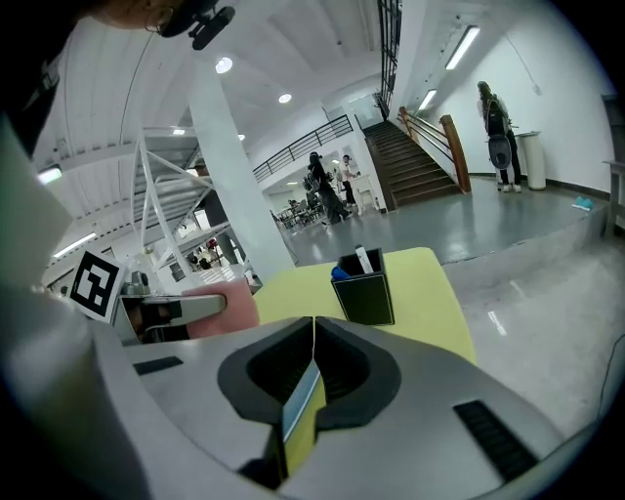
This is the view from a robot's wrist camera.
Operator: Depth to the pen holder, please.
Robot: 0.216 meters
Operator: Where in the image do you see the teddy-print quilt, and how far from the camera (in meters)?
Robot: not in the image
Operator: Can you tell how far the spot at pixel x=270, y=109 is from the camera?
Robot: 4.510 meters
